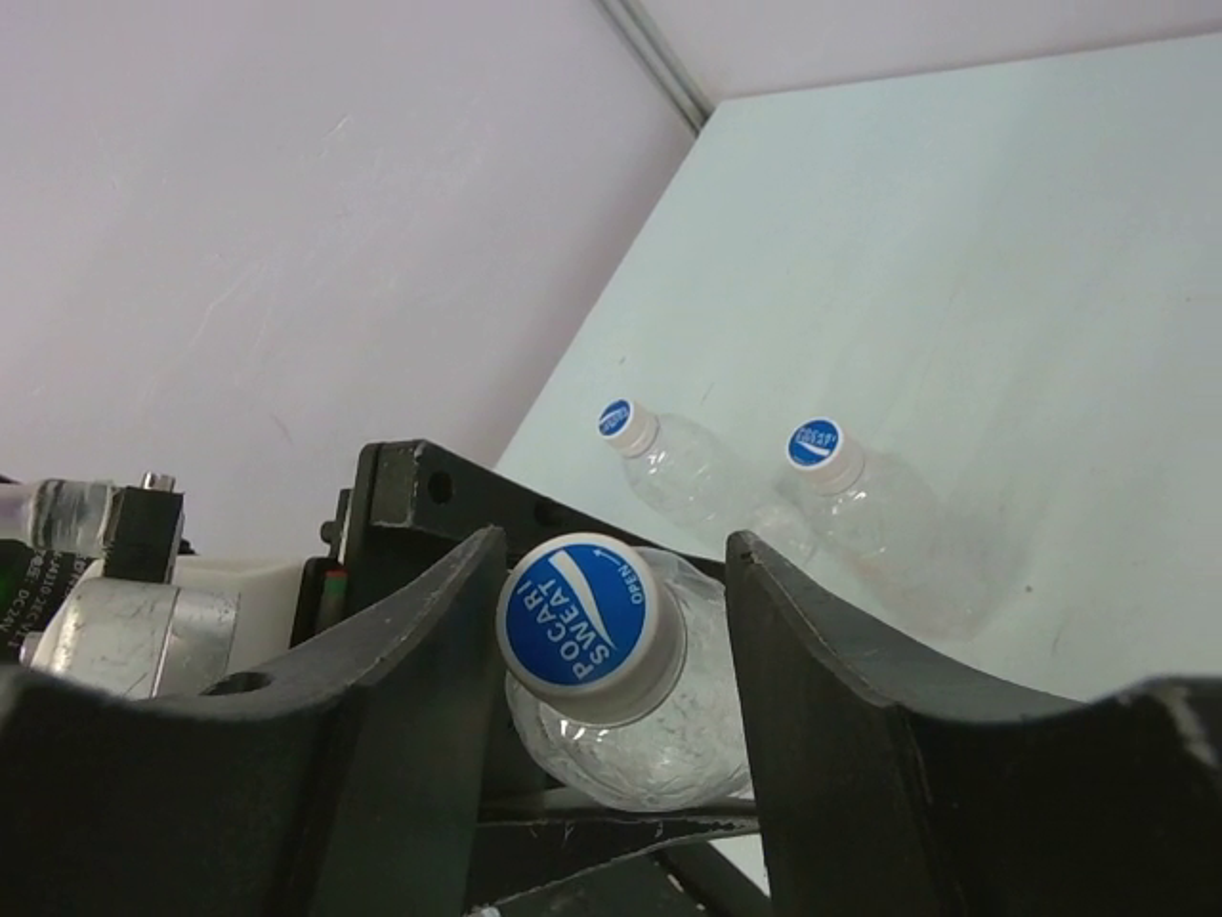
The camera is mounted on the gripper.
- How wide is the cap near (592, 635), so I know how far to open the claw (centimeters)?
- 3.5 centimeters
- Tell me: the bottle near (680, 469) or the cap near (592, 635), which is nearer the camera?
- the cap
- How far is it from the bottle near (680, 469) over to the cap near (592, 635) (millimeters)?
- 344 millimeters
